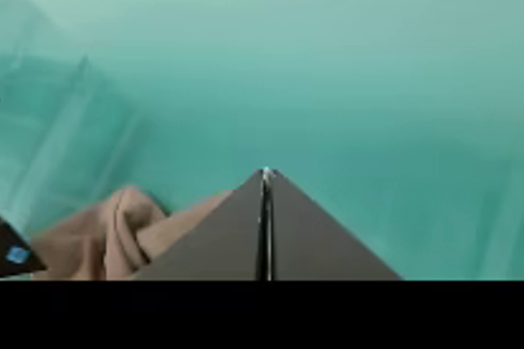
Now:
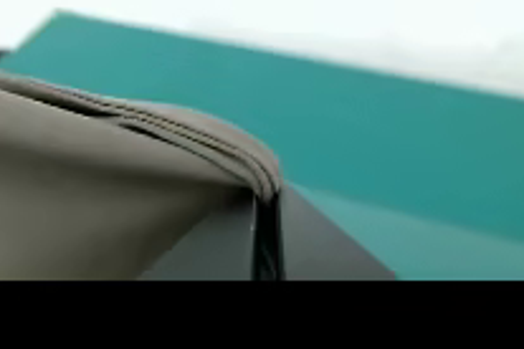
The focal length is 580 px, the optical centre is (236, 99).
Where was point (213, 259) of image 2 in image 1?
on the gripper
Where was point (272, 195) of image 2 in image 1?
on the gripper
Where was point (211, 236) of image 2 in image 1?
on the gripper
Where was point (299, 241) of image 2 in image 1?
on the gripper
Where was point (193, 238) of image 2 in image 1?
on the gripper
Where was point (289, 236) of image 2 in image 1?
on the gripper
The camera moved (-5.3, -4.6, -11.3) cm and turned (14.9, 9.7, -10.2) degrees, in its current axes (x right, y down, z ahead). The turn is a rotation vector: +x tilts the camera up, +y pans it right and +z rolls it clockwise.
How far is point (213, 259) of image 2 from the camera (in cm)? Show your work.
Match in image 1: it moves with the camera, so can't triangulate
Depth: about 11.1 cm
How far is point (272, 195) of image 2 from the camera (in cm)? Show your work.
Match in image 1: it moves with the camera, so can't triangulate
Depth: about 14.6 cm
